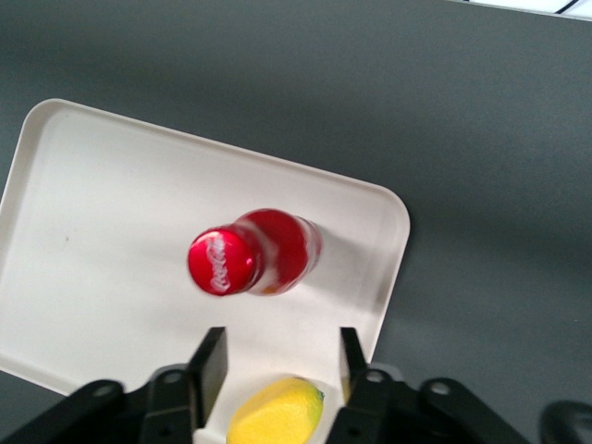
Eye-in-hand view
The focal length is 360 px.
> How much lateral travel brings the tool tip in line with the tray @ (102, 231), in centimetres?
18.2 cm to the left.
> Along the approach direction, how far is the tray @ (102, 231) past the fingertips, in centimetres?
19.0 cm.
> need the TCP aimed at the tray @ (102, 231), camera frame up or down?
Up.
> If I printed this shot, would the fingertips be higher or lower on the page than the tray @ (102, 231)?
Lower.
